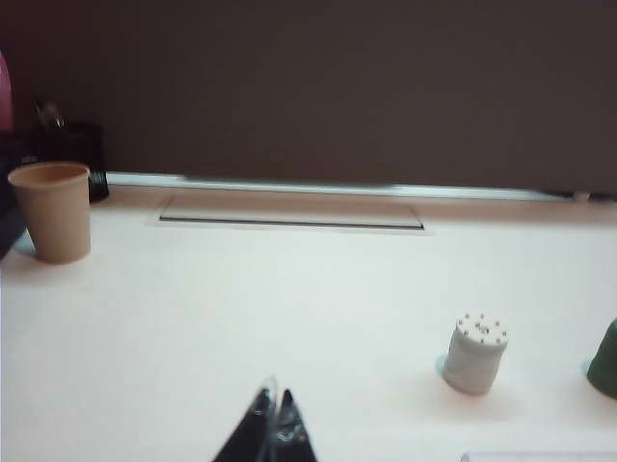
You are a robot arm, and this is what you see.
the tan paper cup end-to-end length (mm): 113
